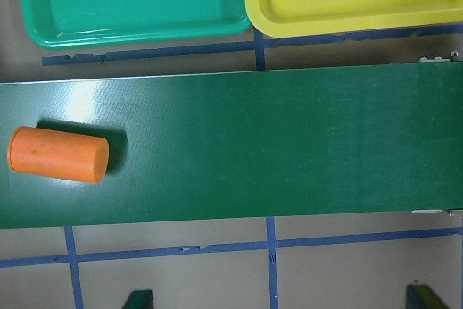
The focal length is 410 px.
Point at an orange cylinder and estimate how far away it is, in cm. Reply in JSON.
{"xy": [41, 152], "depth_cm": 39.8}
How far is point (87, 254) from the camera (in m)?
0.512
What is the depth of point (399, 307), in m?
0.523
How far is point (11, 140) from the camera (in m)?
0.400
